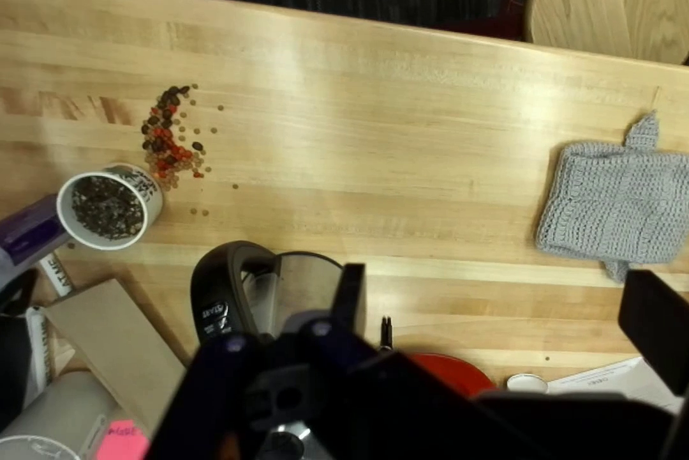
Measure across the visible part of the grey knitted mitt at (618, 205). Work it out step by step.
True size ≈ 18.6 cm
Edge pixels: (597, 259), (656, 115)
Apparent size = √((656 - 597)² + (259 - 115)²) = 156 px
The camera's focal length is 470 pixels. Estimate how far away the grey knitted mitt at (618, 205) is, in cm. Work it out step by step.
Depth = focal length × true size / apparent size = 470 × 18.6 / 156 = 56.0 cm
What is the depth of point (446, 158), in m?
0.546
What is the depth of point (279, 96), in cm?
49.4
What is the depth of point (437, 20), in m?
1.298
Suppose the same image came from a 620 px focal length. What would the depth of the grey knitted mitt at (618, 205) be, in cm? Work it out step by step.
Depth = focal length × true size / apparent size = 620 × 18.6 / 156 = 73.9 cm
